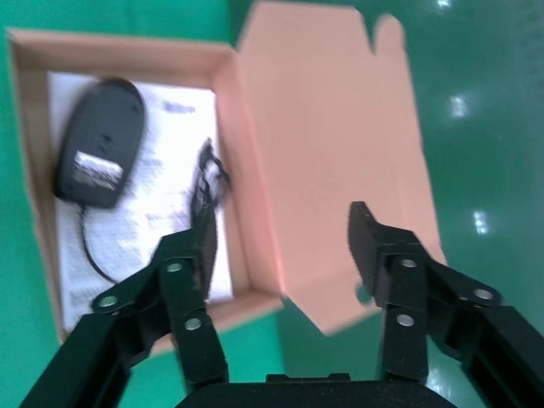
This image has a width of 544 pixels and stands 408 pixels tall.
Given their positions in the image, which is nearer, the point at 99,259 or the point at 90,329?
the point at 90,329

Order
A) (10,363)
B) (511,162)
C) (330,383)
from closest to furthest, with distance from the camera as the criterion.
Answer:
(330,383)
(10,363)
(511,162)

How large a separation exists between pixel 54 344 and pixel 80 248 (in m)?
0.08

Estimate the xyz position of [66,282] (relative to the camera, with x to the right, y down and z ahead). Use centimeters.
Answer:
(-16.4, 6.3, 29.0)

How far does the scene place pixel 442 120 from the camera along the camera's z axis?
1.715 feet

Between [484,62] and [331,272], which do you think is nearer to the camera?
[331,272]

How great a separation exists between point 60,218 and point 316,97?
27.2 cm

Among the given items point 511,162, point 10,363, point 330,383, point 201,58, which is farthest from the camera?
point 511,162

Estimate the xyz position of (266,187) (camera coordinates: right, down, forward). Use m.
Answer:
(-0.006, -0.015, 0.347)

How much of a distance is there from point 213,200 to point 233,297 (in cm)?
9.8

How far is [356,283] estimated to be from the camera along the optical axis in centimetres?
39.1

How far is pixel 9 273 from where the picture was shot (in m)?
0.27

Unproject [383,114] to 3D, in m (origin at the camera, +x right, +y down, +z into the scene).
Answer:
(0.133, -0.107, 0.452)

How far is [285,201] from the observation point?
35.6 centimetres

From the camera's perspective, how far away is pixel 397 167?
451 mm

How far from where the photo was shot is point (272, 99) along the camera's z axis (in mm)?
366

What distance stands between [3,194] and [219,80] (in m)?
0.21

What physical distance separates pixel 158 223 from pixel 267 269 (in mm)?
111

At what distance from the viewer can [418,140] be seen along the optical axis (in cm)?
48.1

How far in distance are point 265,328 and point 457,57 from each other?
459 millimetres

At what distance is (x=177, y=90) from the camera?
36.4cm

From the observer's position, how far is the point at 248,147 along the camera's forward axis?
0.35 m
